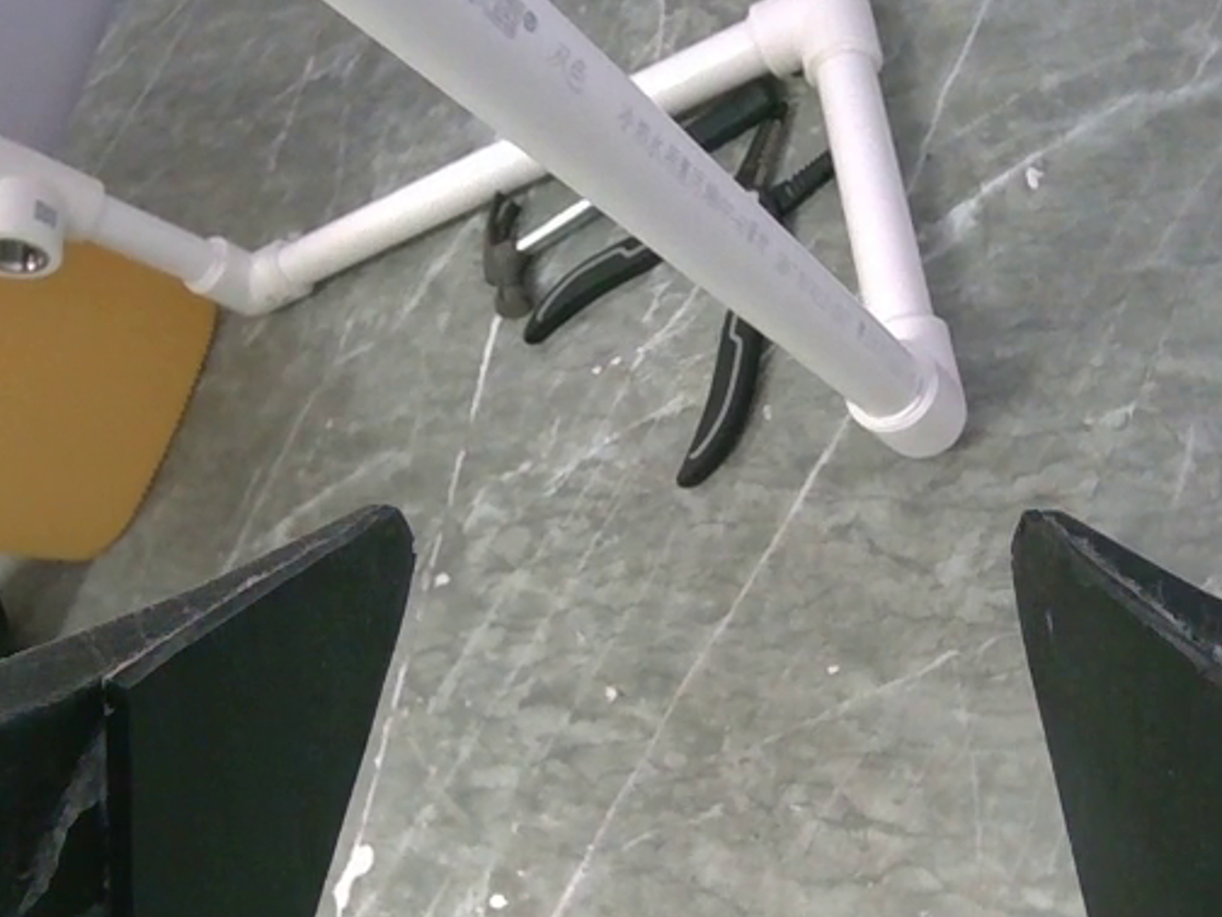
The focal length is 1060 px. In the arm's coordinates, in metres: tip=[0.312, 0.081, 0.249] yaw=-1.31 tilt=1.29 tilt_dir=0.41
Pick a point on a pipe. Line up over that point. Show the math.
Pipe: pixel (505, 40)
Where the gripper would land: (1080, 695)
Offset right in the picture ≈ -0.033 m
Offset up in the picture ≈ 0.087 m
Picture right, in the arm's axes = (cos(yaw), sin(yaw)) = (cos(-1.31), sin(-1.31)) = (0.258, -0.966)
Picture up, in the arm's axes = (-sin(yaw), cos(yaw)) = (0.966, 0.258)
Move = offset right × picture right + offset up × picture up = -0.033 × (0.258, -0.966) + 0.087 × (0.966, 0.258) = (0.076, 0.054) m
Target = tip + move = (0.312, 0.081) + (0.076, 0.054) = (0.388, 0.135) m
Distance to move = √(0.076² + 0.054²) = 0.093 m
Lined up already (within 0.02 m)? 0.093 ≥ 0.02, so no
